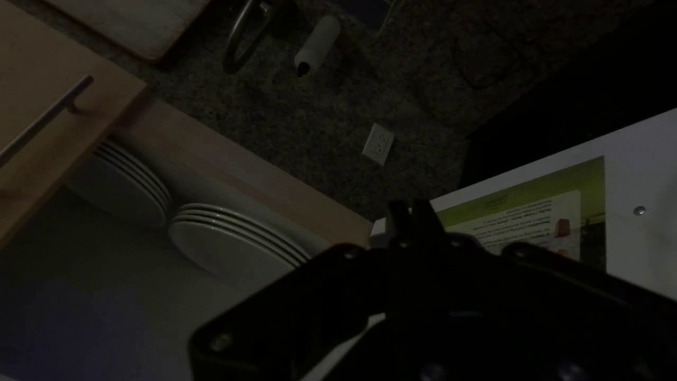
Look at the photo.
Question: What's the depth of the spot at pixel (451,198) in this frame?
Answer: Roughly 0.482 m

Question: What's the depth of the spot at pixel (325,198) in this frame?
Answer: Roughly 0.608 m

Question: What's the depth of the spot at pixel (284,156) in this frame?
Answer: Roughly 0.913 m

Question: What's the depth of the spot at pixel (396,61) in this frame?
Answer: Roughly 1.066 m

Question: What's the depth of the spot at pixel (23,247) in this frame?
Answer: Roughly 0.647 m

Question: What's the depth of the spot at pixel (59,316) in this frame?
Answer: Roughly 0.638 m

